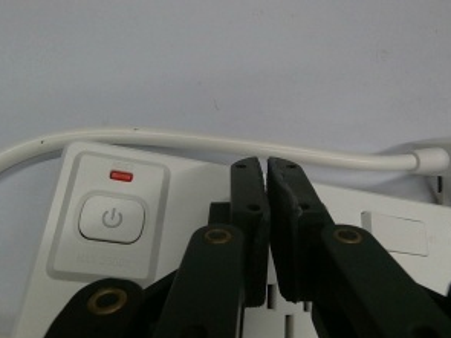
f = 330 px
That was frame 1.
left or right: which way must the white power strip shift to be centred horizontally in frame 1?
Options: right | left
left
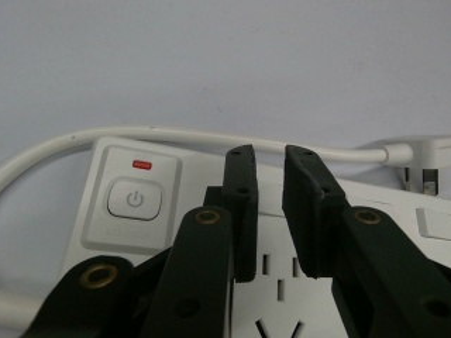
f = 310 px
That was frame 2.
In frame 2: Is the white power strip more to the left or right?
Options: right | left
left
